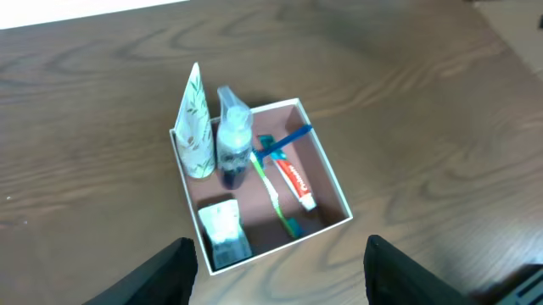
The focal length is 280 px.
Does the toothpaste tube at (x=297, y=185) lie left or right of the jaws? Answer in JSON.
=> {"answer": "right"}
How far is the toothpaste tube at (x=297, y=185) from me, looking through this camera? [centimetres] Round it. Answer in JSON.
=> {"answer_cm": 43}
